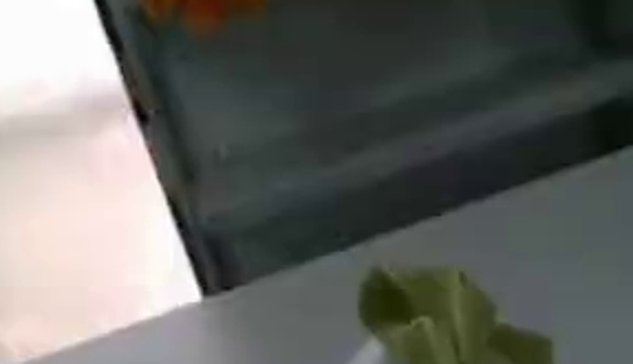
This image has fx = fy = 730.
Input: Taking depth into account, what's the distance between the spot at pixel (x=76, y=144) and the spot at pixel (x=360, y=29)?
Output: It comes to 693 millimeters.
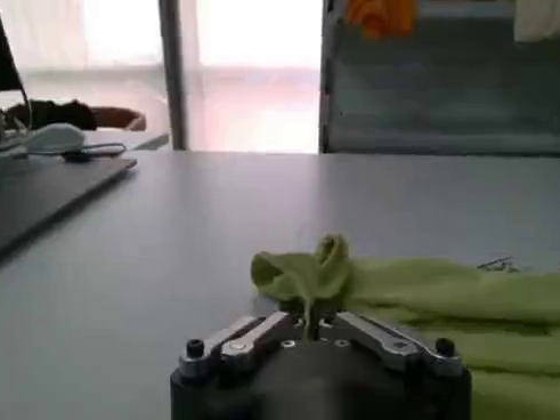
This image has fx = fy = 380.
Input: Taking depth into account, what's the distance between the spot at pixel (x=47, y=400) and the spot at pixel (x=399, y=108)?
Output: It comes to 1494 millimeters.
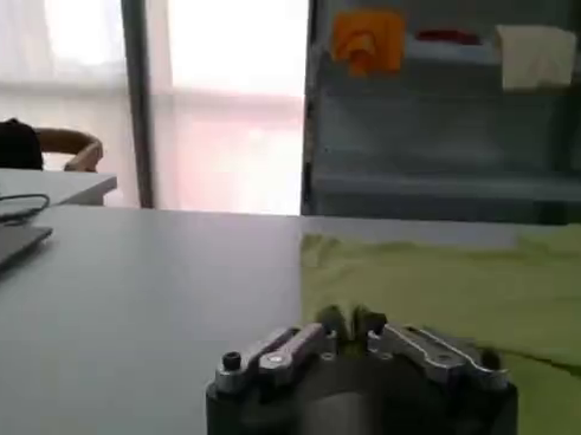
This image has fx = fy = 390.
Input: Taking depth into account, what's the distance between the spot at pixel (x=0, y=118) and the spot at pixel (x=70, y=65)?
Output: It comes to 391 millimeters.
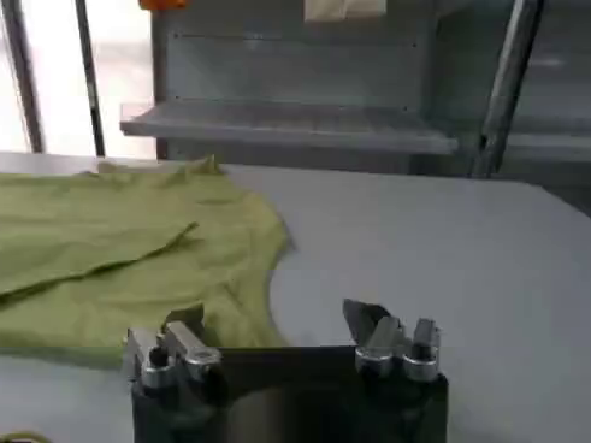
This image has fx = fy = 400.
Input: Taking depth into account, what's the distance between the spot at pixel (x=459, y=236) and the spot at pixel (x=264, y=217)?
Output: It comes to 185 millimeters.
